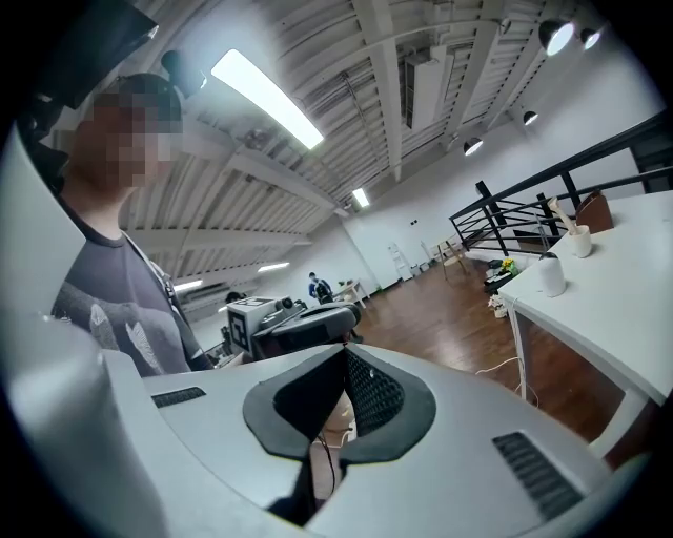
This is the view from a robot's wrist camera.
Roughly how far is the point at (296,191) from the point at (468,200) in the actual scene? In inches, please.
Roughly 182.7 in.
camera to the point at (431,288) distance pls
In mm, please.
Roughly 2938 mm.
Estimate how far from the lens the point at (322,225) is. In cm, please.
Roughly 509.1 cm.
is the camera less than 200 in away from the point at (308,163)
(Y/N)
Y.
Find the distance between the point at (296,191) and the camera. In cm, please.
Roughly 229.2 cm.
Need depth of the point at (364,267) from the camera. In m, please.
Roughly 5.005 m.
